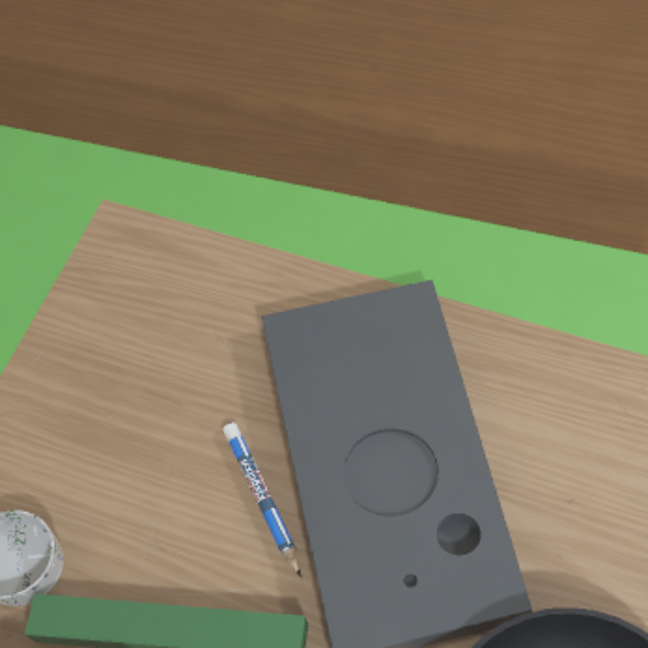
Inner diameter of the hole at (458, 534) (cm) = 2
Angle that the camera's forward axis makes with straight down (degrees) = 31
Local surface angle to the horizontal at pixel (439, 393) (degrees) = 0
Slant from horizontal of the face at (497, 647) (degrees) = 60
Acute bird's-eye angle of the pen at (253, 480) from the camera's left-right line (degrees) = 65
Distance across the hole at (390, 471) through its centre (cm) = 5
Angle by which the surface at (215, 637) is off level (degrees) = 0
